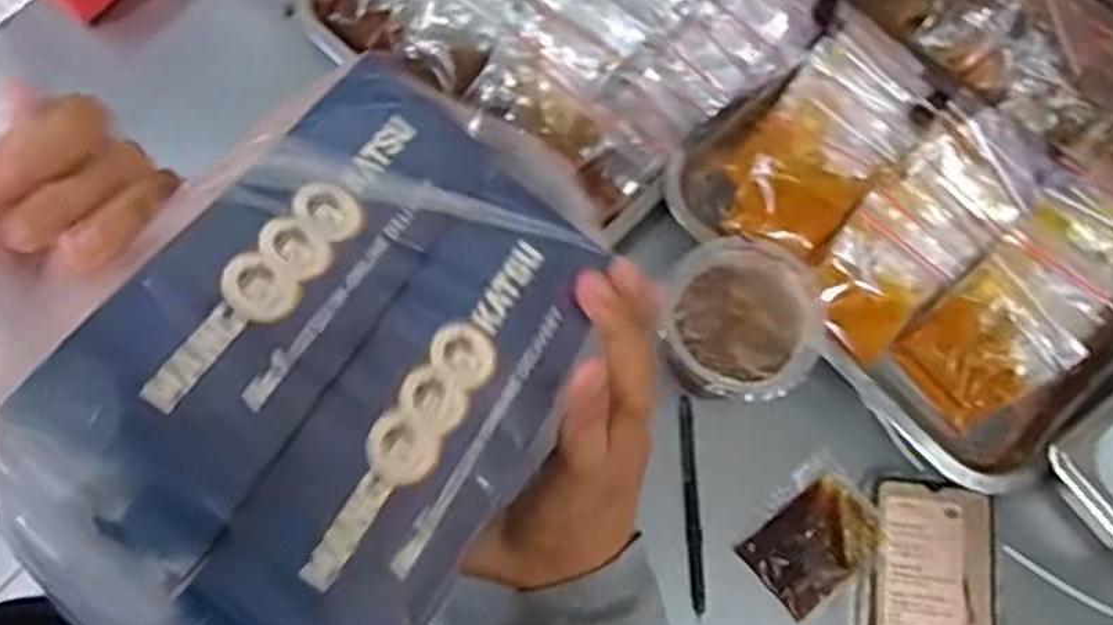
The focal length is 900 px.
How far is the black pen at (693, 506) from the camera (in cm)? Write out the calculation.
Edge pixels: (685, 394), (699, 618)
Real span parallel to the image plane ~ 14.0 cm
Apparent span = sqrt((699 - 685)**2 + (618 - 394)**2) = 224 px
Distance = focal length * real span / apparent span = 900 * 14.0 / 224 = 56.2 cm
